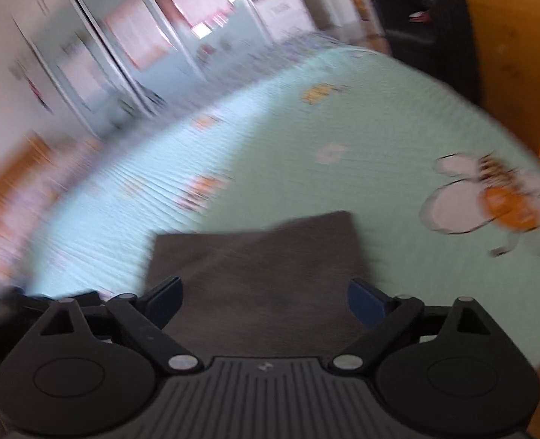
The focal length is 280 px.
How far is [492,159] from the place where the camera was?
0.819 feet

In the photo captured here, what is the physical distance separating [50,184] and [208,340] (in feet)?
5.559

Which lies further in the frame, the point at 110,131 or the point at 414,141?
the point at 110,131

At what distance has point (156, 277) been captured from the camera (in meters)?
0.308

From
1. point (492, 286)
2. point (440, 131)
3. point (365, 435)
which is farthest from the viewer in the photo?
point (440, 131)

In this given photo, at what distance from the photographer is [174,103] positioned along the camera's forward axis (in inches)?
56.25

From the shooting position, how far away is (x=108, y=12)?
5.608 feet

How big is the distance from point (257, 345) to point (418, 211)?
0.210m

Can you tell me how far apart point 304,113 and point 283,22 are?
2022 millimetres

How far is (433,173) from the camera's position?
0.286 metres

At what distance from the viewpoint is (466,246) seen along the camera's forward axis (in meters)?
0.214

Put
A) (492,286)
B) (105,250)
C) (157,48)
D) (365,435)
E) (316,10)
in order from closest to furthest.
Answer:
1. (365,435)
2. (492,286)
3. (105,250)
4. (157,48)
5. (316,10)

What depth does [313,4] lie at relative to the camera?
3.389 m

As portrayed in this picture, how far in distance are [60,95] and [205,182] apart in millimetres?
2854

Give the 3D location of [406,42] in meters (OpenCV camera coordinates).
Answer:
(0.670, -0.863, 1.058)

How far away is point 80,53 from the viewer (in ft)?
6.250

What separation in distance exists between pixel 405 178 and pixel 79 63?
9.922 ft

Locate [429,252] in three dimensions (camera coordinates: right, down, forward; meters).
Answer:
(0.151, 0.031, 0.233)

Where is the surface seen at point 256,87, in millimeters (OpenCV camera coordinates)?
(-46, -436, 857)

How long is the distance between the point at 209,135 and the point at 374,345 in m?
0.743

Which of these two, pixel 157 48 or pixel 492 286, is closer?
pixel 492 286

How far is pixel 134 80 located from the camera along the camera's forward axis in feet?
7.239

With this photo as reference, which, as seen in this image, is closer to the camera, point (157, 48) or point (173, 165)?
point (173, 165)
